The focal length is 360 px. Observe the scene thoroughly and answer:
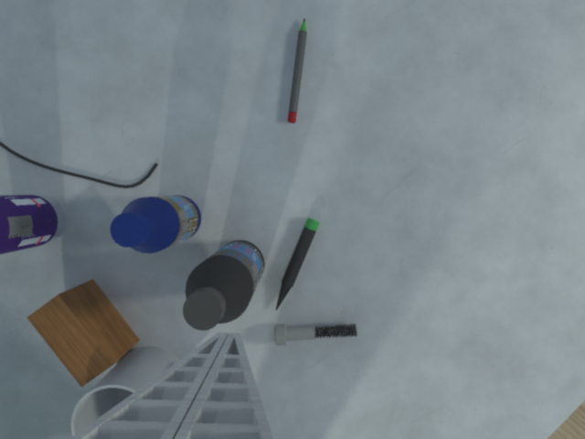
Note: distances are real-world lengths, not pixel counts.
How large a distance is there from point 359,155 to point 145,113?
25.9 cm

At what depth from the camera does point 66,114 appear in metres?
0.43

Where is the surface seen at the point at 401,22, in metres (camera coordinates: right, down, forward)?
(0.125, -0.226, 0.413)

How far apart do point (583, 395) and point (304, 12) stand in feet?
1.88

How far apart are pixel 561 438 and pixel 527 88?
1.33 metres

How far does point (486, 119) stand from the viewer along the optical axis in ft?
1.38

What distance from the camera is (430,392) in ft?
1.48

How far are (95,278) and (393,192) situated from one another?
0.38m

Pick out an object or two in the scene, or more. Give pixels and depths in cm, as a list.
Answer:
- bottle (223, 285): 29.5 cm
- bolt (311, 332): 42.6 cm
- marker (297, 258): 42.3 cm
- pen (297, 73): 41.1 cm
- block (84, 330): 38.5 cm

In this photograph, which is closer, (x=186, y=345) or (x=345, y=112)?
(x=345, y=112)

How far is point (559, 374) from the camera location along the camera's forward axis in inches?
17.47

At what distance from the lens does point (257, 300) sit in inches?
17.50

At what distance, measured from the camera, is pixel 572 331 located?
439 mm

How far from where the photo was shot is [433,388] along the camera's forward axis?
0.45 metres

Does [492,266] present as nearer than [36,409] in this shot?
Yes

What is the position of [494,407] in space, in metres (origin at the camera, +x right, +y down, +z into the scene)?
(0.252, 0.234, 0.449)

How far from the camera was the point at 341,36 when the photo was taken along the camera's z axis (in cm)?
41.6
